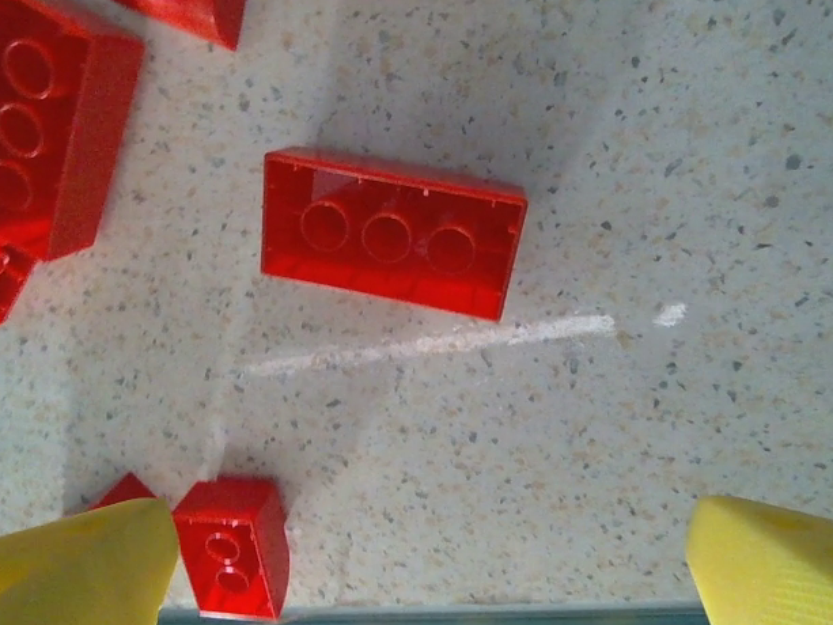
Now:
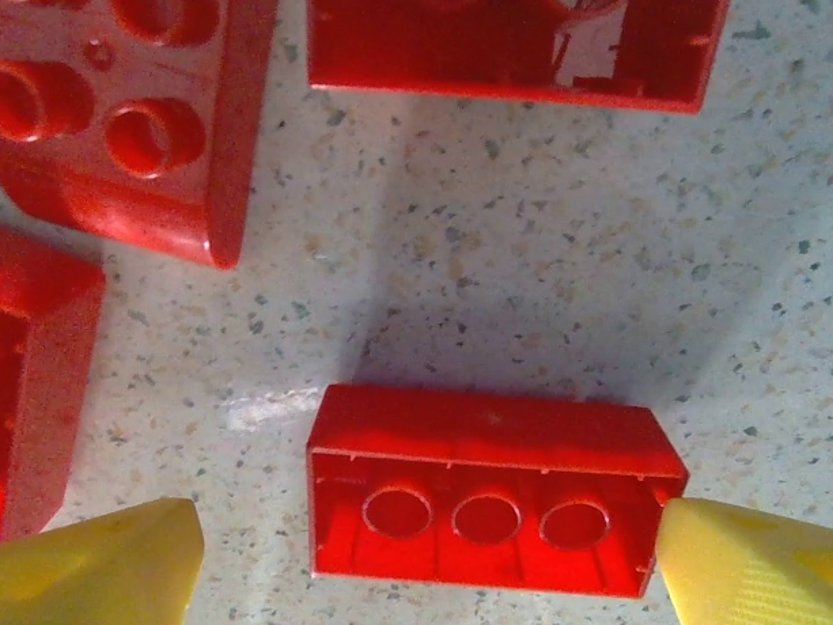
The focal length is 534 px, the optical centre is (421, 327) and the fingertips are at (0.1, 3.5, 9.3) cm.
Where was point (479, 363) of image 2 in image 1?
[400, 147]
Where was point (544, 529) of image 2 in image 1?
[426, 252]
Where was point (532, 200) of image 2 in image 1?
[438, 11]
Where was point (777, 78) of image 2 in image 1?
out of view
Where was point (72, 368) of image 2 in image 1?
[110, 126]
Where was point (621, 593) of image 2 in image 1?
[485, 315]
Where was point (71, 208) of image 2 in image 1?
out of view
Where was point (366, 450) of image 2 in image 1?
[304, 161]
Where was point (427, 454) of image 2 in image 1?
[345, 168]
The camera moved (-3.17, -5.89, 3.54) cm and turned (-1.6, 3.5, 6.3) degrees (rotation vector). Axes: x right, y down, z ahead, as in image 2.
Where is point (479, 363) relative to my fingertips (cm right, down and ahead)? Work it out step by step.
Match in image 1: (400, 147)
Lens distortion: small
Corrected for the turn = (400, 147) rotated by (1.6, -3.5, -6.3) degrees = (346, 134)
Disparity in y = 134 - 363 = -229 px
Pixels from centre = 134 - 327 = -193 px
Depth = (focal length * move down - pixels from centre * move ahead) / disparity = (534 * (-5.89) - (-193) * 3.54) / (-229) = (-3145.26 - (-683.22)) / (-229) = -2462.04 / (-229) = 10.8 cm
Right of the camera = (x - centre x) * depth / focal length = (479 - 421) * 10.8 / 534 = 1.2 cm
Down from the camera = (y - centre y) * depth / focal length = (363 - 327) * 10.8 / 534 = 0.7 cm
From the fingertips = (right, down, depth) - fingertips = (1.2, 0.7, 10.8) - (0.1, 3.5, 9.3) = (1.1, -2.8, 1.5) cm
Between the fingers? no
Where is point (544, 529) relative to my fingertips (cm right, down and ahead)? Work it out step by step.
Match in image 1: (426, 252)
Lens distortion: small
Corrected for the turn = (426, 252) rotated by (1.6, -3.5, -6.3) degrees = (384, 238)
Disparity in y = 238 - 529 = -291 px
Pixels from centre = 238 - 327 = -89 px
Depth = (focal length * move down - pixels from centre * move ahead) / disparity = (534 * (-5.89) - (-89) * 3.54) / (-291) = (-3145.26 - (-315.06)) / (-291) = -2830.2 / (-291) = 9.7 cm
Right of the camera = (x - centre x) * depth / focal length = (544 - 421) * 9.7 / 534 = 2.2 cm
Down from the camera = (y - centre y) * depth / focal length = (529 - 327) * 9.7 / 534 = 3.7 cm
From the fingertips = (right, down, depth) - fingertips = (2.2, 3.7, 9.7) - (0.1, 3.5, 9.3) = (2.1, 0.2, 0.4) cm
Between the fingers? maybe
